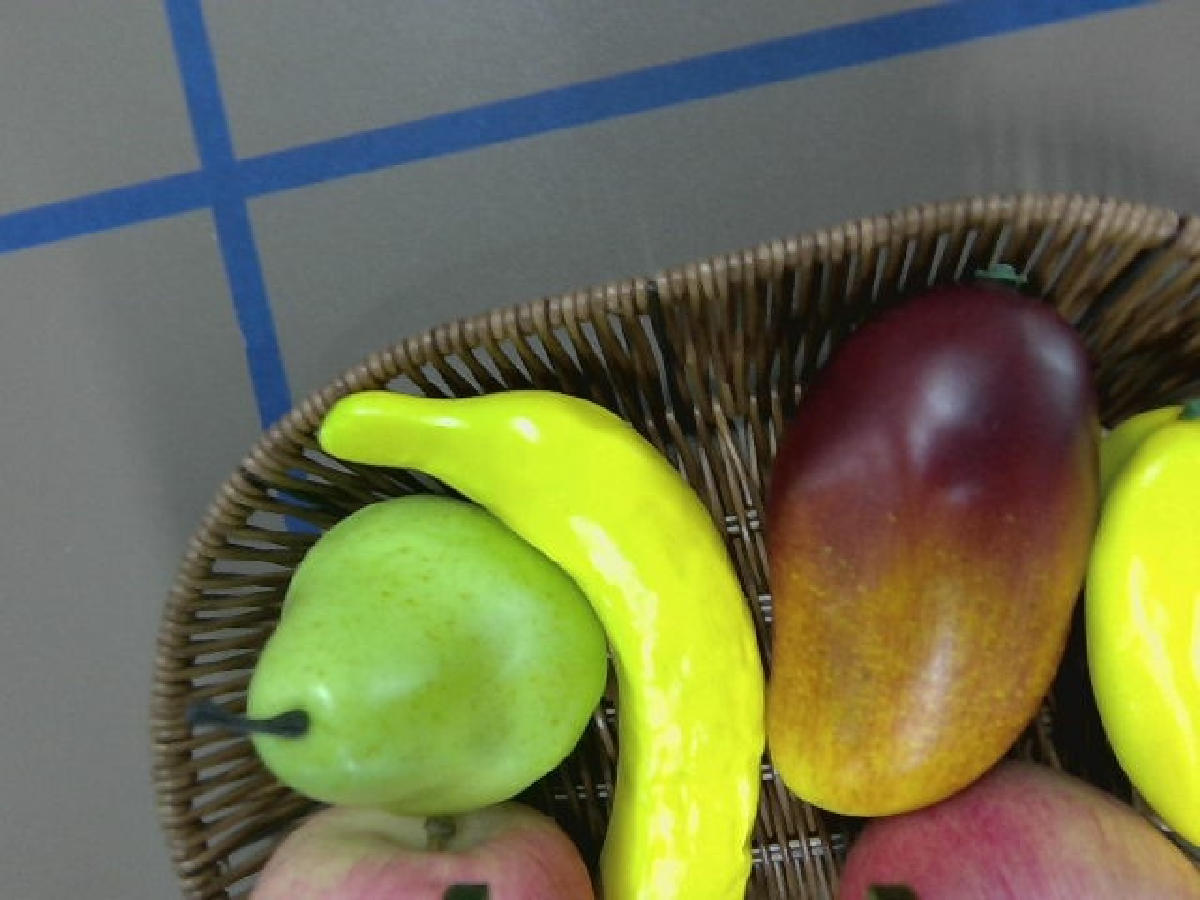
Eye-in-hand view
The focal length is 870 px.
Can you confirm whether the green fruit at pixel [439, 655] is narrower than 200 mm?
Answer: yes
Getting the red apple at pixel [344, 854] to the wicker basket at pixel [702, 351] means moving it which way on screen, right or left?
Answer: right
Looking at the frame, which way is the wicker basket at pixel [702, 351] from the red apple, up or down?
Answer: up
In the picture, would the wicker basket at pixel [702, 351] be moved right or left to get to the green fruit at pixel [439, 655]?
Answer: left
